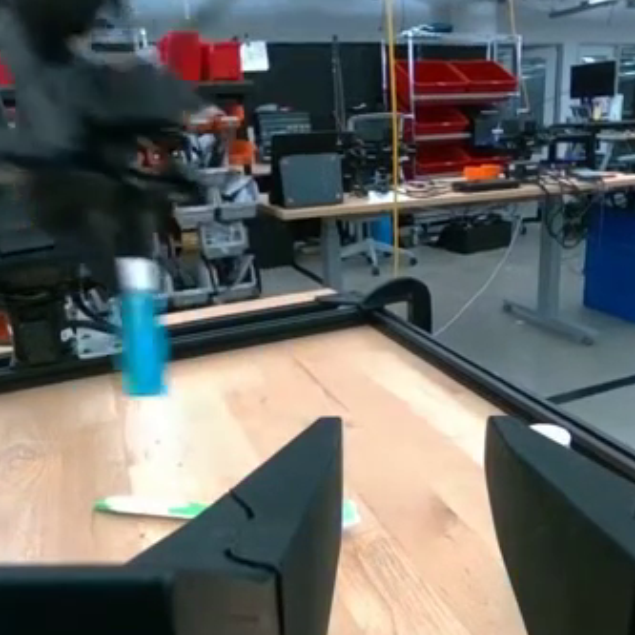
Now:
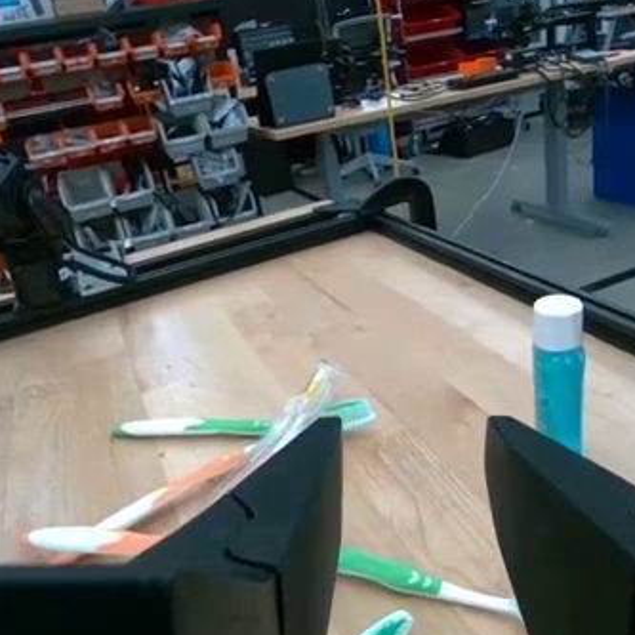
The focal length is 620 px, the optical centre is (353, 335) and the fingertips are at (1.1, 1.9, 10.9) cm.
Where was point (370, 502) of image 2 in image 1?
[346, 607]
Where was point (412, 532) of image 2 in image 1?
out of view
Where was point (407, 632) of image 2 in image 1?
out of view
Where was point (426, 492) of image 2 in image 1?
[402, 604]
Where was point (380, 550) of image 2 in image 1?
out of view
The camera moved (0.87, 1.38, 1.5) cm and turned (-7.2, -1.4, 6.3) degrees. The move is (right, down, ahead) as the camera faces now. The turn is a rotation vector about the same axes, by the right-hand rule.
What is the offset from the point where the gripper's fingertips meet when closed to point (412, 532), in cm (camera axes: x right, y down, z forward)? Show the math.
In image 1: out of view, so can't triangulate
Estimated depth ≈ 30.1 cm
Right of the camera = (x − centre x) × depth / focal length = (412 − 353) × 30.1 / 620 = 2.9 cm
Down from the camera = (y − centre y) × depth / focal length = (532 − 335) × 30.1 / 620 = 9.6 cm
Offset = (right, down, depth) − fingertips = (2.9, 9.6, 30.1) − (1.1, 1.9, 10.9) = (1.8, 7.7, 19.2) cm
Between the fingers? no
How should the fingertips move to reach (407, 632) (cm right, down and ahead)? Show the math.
In image 1: out of view, so can't triangulate
Estimated depth ≈ 23.7 cm
Right of the camera = (x − centre x) × depth / focal length = (407 − 353) × 23.7 / 620 = 2.1 cm
Down from the camera = (y − centre y) × depth / focal length = (632 − 335) × 23.7 / 620 = 11.4 cm
Offset = (right, down, depth) − fingertips = (2.1, 11.4, 23.7) − (1.1, 1.9, 10.9) = (1.0, 9.5, 12.8) cm
Between the fingers? no
